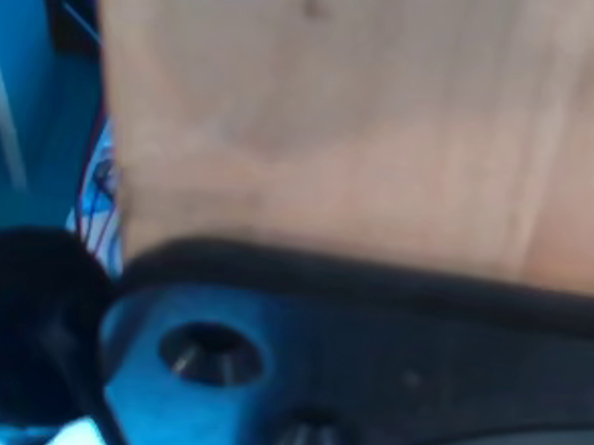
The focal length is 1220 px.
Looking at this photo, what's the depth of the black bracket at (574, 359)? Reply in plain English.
It's about 12.9 cm away.

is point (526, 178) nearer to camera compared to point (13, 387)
yep

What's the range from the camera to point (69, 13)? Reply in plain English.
Close to 115.0 cm.

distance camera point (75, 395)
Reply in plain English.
Depth: 14.5 cm.

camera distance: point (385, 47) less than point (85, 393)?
yep

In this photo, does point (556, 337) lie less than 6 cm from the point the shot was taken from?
nope

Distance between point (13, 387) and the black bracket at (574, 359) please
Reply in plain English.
Somewhere around 6.4 cm.

